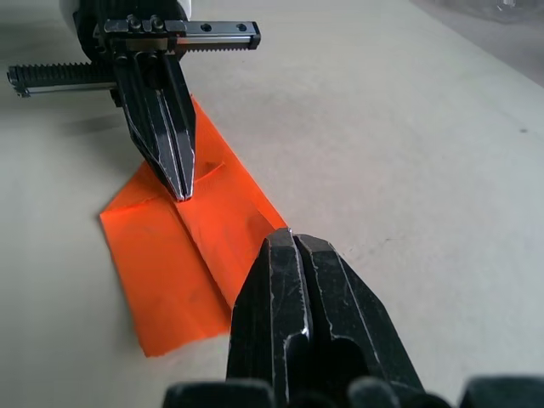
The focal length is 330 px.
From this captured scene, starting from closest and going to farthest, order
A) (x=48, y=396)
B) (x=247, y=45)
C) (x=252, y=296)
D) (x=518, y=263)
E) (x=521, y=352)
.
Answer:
(x=252, y=296) < (x=48, y=396) < (x=521, y=352) < (x=518, y=263) < (x=247, y=45)

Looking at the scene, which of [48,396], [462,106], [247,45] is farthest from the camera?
[462,106]

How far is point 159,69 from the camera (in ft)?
0.530

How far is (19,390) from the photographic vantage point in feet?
0.336

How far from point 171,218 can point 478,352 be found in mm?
136

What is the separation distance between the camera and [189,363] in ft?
0.371

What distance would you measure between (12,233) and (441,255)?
0.186 m

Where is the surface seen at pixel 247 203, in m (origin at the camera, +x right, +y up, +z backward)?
(-0.012, -0.001, -0.160)

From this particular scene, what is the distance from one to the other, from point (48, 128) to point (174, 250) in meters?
0.107

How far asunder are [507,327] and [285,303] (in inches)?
4.54

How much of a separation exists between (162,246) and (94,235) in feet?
0.097

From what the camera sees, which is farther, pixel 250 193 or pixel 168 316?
pixel 250 193

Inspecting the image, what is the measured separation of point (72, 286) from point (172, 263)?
1.49 inches

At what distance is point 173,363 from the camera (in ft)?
0.370

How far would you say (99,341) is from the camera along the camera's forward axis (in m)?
0.115

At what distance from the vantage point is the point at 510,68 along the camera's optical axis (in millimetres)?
271

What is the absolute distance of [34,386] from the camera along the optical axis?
0.104 metres

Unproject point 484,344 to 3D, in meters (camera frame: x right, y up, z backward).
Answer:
(0.080, -0.054, -0.124)

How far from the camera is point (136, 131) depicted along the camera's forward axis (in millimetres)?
148

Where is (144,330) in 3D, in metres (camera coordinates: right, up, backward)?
(-0.046, -0.046, -0.119)

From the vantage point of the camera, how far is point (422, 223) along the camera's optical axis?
0.525 ft

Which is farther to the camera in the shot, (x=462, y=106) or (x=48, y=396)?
(x=462, y=106)

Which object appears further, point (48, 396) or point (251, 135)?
point (251, 135)
